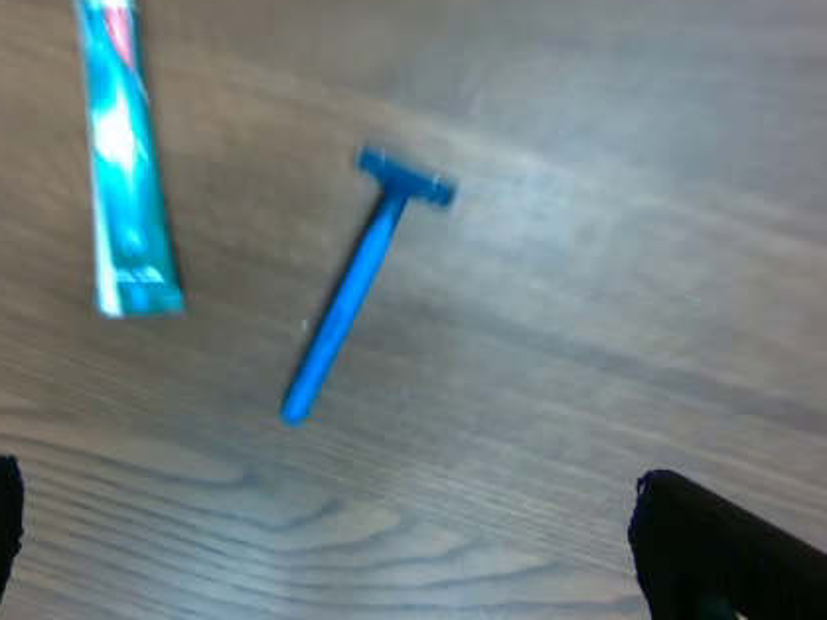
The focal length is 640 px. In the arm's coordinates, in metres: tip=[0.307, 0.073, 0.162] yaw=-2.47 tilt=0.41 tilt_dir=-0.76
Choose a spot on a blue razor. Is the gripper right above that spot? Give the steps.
Blue razor: at (407, 184)
Going straight down, the gripper lands at: (347, 332)
Offset right in the image ≈ 0.022 m
Offset up in the image ≈ 0.059 m
Image right, in the arm's axes = (cos(yaw), sin(yaw)) = (cos(-2.47), sin(-2.47)) = (-0.783, -0.622)
Image up, in the arm's axes = (-sin(yaw), cos(yaw)) = (0.622, -0.783)
Move = offset right × image right + offset up × image up = 0.022 × (-0.783, -0.622) + 0.059 × (0.622, -0.783) = (0.019, -0.060) m
Goal = tip + move = (0.307, 0.073) + (0.019, -0.060) = (0.326, 0.013) m
Length of the move = √(0.019² + (-0.060)²) = 0.063 m
Lined up (within 0.02 m)? 0.063 ≥ 0.02, so no
